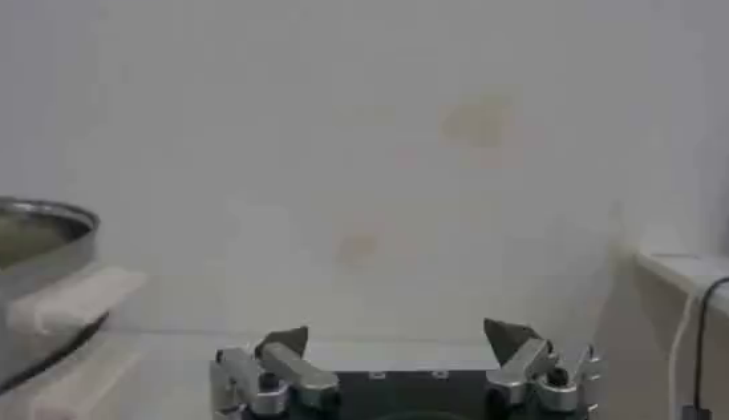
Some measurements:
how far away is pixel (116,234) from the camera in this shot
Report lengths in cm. About 59.2 cm.
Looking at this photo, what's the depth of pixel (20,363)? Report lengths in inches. About 10.4 in.
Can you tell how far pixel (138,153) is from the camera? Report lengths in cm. About 56.9 cm.
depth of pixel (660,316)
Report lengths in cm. About 62.6 cm.
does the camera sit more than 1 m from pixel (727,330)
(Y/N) N.
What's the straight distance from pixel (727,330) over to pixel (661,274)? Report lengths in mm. About 117 mm.
